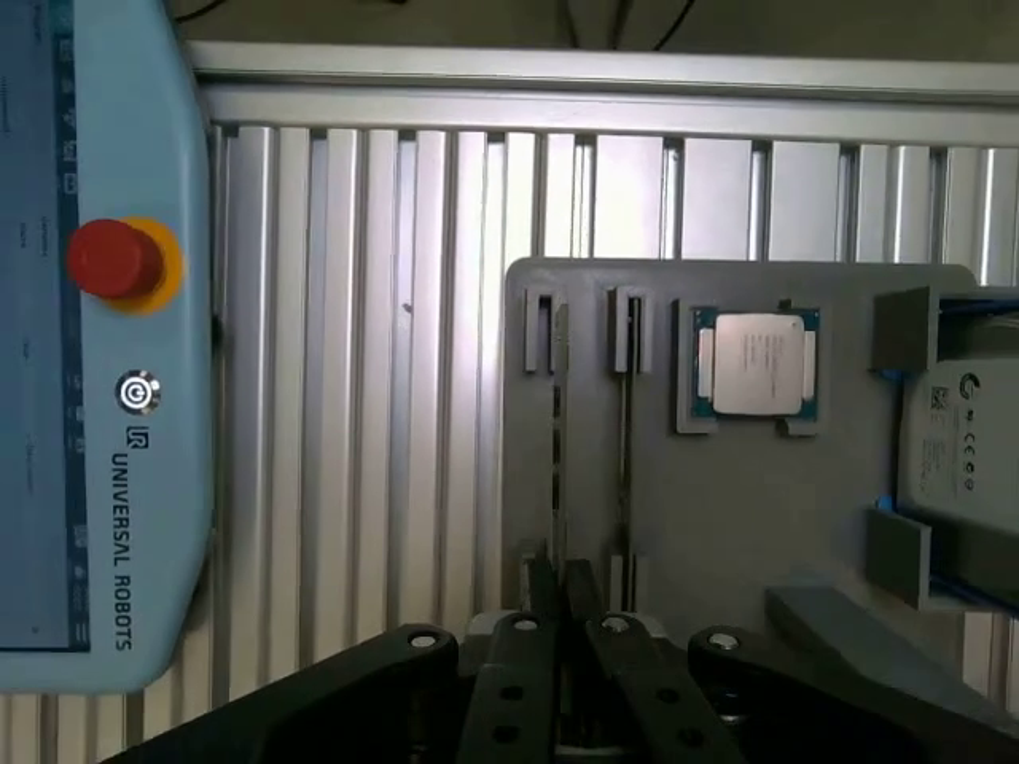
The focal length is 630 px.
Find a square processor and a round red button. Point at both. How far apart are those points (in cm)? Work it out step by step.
Square processor: pixel (755, 358), depth ≈ 25.9 cm
Round red button: pixel (115, 263), depth ≈ 22.2 cm
Offset in the image plane ≈ 24.5 cm
Depth offset = 25.9 − 22.2 = 3.7 cm
Straight-line distance = √(offset in the image plane² + depth offset²) = √(24.5² + 3.7²) = 24.8 cm
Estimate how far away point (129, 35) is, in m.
0.24
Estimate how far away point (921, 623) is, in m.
0.27
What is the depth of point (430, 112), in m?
0.28
